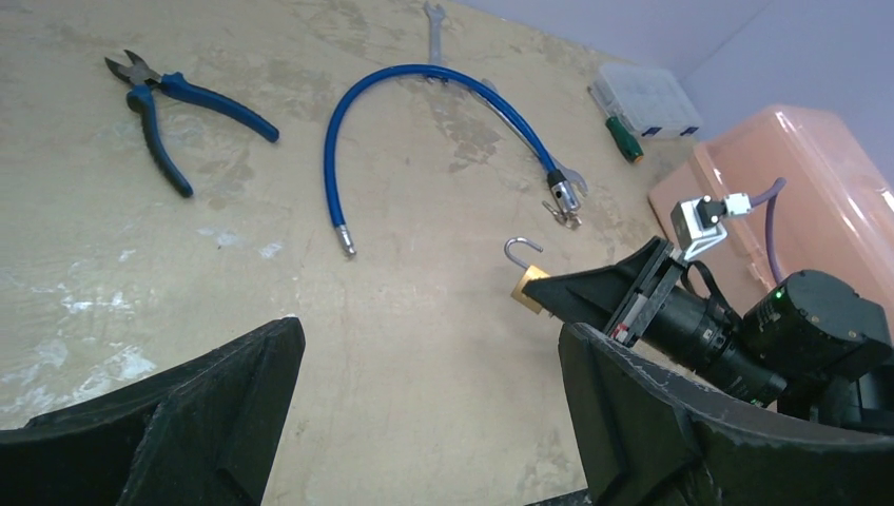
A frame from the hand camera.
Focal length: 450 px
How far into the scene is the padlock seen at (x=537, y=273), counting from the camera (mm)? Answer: Estimated at 419 mm.
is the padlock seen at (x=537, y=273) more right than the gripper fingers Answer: Yes
